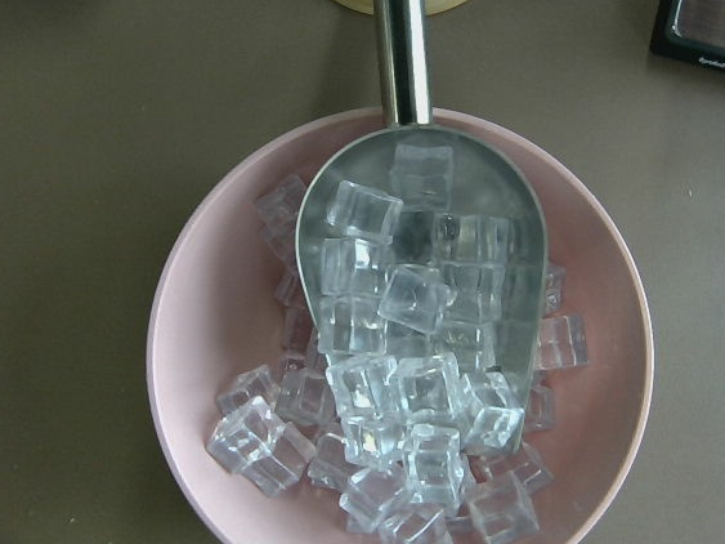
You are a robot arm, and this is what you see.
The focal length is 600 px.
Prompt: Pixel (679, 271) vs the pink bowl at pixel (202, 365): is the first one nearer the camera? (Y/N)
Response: N

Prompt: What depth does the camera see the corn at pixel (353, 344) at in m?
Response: not in this picture

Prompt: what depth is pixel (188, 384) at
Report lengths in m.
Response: 0.25 m

